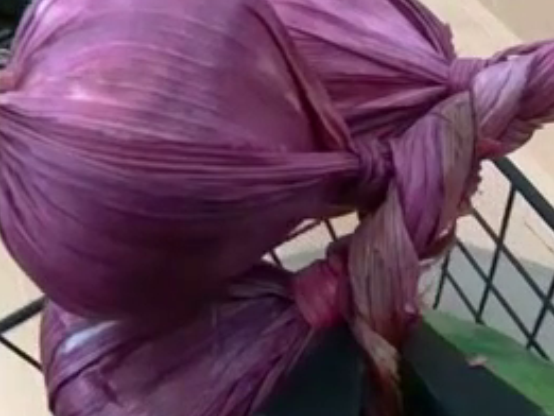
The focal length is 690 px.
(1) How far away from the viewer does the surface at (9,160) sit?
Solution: 9.5 cm.
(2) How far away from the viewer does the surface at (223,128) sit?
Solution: 9.4 cm.
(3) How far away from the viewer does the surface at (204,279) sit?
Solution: 10.0 cm.
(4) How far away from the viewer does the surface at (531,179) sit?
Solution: 37.2 cm.
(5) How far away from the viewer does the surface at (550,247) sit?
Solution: 34.6 cm.
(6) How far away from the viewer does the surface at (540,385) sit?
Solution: 22.4 cm.
